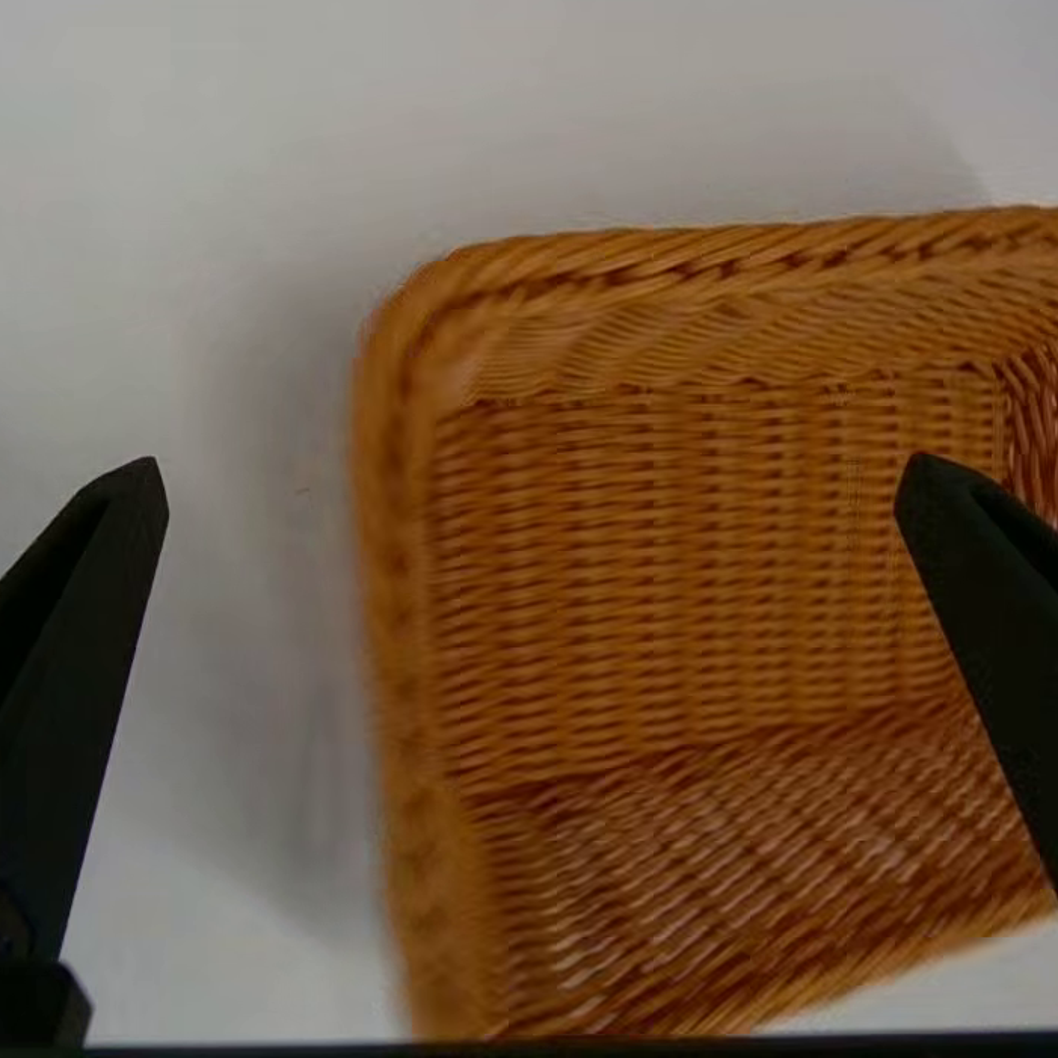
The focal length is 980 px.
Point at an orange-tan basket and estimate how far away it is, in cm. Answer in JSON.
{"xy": [838, 622], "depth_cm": 32.2}
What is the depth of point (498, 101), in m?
0.270
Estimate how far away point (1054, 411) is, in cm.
33.2
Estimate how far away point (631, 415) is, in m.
0.286
